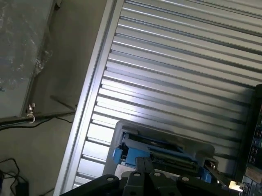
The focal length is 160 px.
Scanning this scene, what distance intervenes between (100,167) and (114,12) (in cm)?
34.6

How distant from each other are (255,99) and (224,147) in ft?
0.386

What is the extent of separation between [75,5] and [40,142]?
1088 millimetres

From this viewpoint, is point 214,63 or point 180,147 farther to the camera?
point 214,63

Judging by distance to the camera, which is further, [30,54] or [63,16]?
[63,16]

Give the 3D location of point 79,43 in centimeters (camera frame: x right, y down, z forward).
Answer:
(-39.3, -43.2, 122.3)

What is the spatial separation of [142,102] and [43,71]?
1134mm

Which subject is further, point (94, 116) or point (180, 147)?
point (94, 116)

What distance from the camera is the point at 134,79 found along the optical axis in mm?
352

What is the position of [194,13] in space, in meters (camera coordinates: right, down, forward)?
(0.142, -0.192, 0.354)

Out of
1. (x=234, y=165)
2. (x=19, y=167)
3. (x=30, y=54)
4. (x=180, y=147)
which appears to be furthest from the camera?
(x=19, y=167)

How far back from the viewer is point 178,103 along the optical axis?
34.6 centimetres

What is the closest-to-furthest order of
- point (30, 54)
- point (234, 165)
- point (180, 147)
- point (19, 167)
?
point (180, 147), point (234, 165), point (30, 54), point (19, 167)

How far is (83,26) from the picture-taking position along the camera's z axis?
4.043ft

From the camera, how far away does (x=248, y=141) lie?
32.5cm

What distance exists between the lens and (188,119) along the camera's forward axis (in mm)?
344

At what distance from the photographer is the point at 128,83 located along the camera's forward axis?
0.353 metres

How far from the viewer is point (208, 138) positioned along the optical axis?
1.120 feet

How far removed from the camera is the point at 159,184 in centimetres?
8.9

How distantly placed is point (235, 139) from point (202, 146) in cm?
7.5

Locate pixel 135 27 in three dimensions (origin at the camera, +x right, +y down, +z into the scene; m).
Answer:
(0.010, -0.163, 0.359)

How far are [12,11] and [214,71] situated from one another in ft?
4.013

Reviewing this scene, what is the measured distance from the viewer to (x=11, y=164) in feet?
3.899
